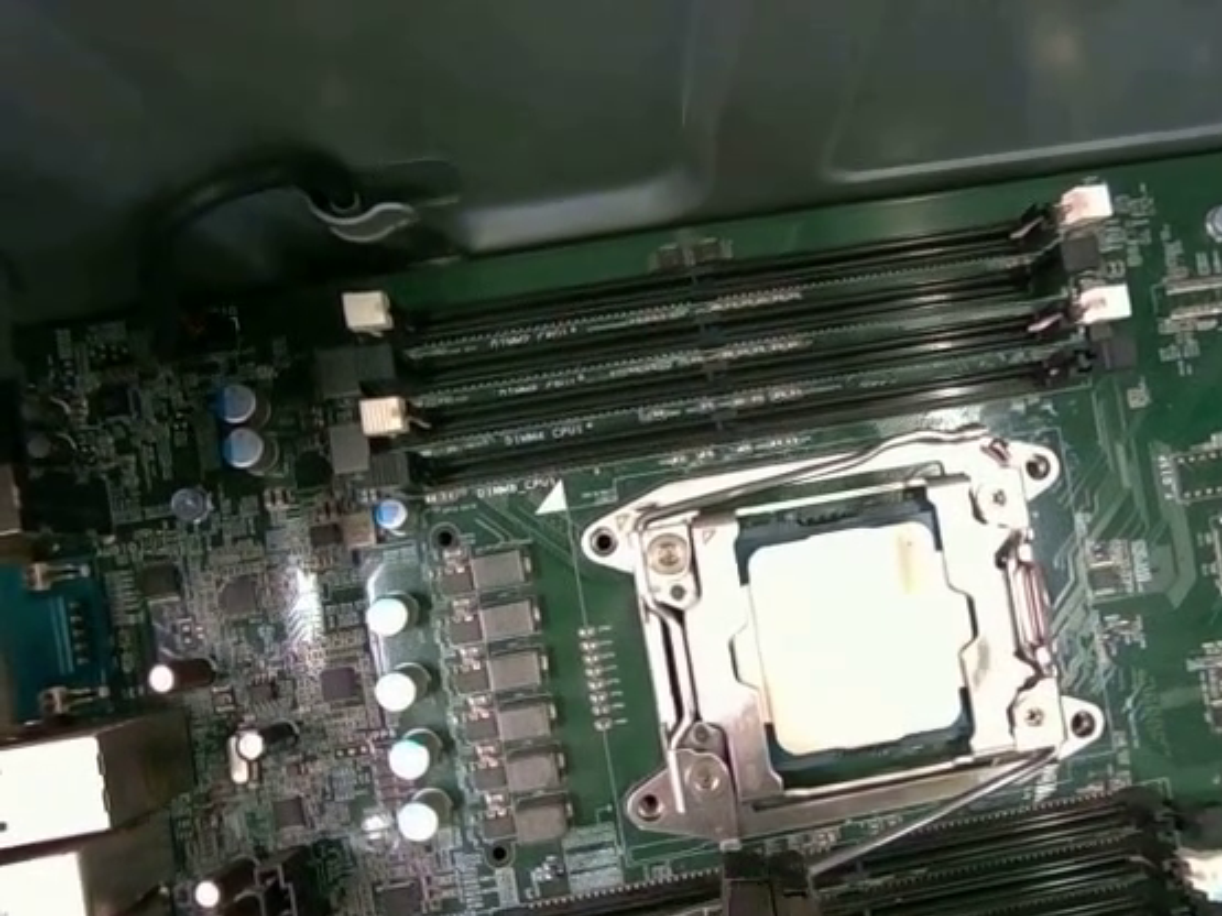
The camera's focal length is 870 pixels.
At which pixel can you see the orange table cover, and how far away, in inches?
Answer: This photo doesn't show any orange table cover.
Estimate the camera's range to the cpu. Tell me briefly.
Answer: Its depth is about 7 inches.
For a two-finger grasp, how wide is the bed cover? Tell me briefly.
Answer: I don't see any bed cover in this image.
